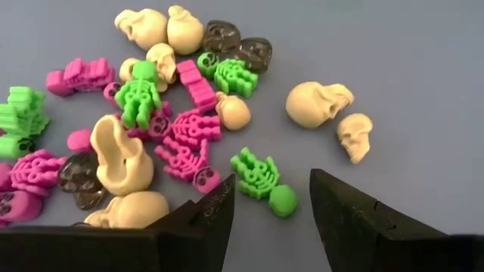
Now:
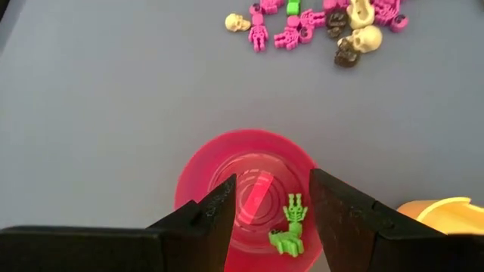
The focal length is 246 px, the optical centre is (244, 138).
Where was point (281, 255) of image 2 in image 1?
out of view
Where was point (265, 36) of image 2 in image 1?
out of view
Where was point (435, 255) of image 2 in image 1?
on the gripper
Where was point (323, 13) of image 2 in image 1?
[62, 161]
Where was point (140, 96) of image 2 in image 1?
out of view
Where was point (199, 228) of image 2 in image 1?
on the gripper
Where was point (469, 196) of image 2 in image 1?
out of view
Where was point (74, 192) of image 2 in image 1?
out of view
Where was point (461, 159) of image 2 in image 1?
out of view
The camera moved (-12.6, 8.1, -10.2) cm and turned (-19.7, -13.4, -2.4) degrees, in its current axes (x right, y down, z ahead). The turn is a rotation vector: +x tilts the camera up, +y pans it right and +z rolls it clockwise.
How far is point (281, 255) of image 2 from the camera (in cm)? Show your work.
In image 1: out of view, so can't triangulate
Depth ≈ 19.8 cm
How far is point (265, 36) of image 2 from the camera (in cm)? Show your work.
In image 1: out of view, so can't triangulate
Depth ≈ 23.2 cm
